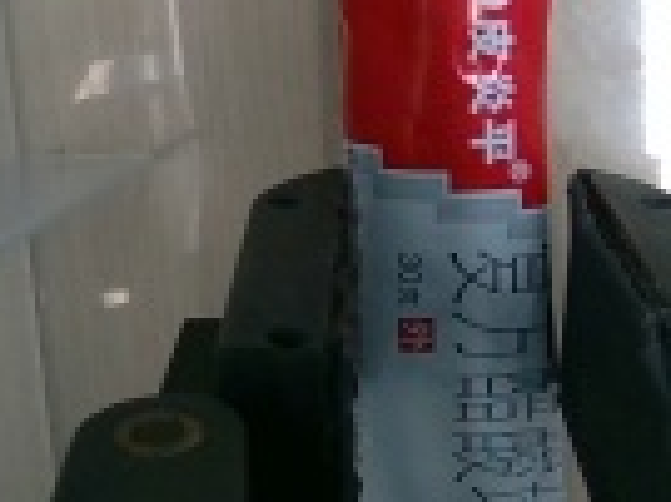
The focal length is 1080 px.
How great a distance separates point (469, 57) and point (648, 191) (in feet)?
0.070

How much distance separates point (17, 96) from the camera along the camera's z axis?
126 millimetres

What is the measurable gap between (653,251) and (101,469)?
0.152ft

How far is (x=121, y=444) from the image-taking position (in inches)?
2.83

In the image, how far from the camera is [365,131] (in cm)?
9.5

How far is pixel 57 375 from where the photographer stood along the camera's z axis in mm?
135

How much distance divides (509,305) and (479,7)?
0.026m

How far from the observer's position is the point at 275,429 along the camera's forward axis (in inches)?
3.06

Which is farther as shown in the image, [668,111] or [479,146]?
[668,111]

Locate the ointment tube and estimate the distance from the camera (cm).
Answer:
(444, 196), 9.4 cm

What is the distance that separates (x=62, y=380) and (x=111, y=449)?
67mm

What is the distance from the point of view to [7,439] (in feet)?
0.451

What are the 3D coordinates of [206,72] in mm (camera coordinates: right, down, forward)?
(-15, -21, 124)

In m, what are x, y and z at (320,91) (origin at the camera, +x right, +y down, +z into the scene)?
(-0.002, -0.018, 0.124)

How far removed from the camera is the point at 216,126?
0.412 ft

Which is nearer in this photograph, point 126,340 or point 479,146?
point 479,146

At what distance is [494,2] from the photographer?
0.090 metres
